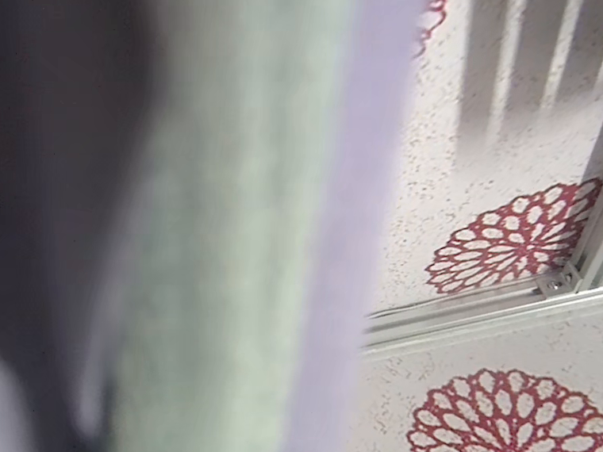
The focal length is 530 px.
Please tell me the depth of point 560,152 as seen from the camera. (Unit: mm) ~652 mm
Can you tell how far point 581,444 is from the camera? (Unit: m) ~0.738 m
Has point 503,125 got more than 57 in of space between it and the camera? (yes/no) no
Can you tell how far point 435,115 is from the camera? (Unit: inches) ~22.4 in
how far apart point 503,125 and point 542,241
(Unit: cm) ~20.7 cm
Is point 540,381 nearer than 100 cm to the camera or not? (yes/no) yes
